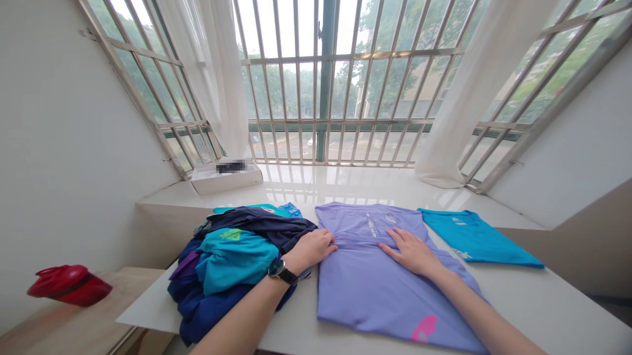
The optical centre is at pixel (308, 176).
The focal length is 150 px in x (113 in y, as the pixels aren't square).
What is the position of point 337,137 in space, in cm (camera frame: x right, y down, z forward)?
(20.9, -36.8, 108.4)

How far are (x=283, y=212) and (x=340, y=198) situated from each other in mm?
1051

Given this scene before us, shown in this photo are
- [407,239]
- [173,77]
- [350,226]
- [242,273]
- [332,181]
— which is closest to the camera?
[242,273]

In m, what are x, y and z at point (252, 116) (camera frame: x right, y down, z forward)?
(-0.372, -0.537, 1.032)

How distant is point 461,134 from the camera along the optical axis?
0.825 metres

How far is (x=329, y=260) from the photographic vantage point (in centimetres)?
37.8

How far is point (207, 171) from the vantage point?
3.232ft

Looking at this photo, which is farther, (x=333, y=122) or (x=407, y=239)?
(x=333, y=122)

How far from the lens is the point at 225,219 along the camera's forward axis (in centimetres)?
42.3

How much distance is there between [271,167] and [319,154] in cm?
44.4

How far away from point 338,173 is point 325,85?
0.804 meters

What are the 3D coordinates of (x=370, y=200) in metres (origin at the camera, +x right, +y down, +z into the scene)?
(0.594, 0.298, 1.445)

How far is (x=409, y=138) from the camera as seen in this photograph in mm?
1038

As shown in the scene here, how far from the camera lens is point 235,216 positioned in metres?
0.420

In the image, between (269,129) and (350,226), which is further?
(269,129)

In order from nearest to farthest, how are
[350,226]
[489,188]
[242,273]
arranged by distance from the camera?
[242,273] < [350,226] < [489,188]

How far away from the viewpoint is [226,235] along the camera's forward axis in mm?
360

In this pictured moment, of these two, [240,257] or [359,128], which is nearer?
[240,257]

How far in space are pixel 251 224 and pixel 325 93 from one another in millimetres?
1084

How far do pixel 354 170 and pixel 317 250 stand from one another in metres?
0.996

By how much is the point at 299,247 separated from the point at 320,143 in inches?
39.26

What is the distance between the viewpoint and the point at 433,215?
541 millimetres

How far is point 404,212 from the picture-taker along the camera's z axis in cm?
55.6
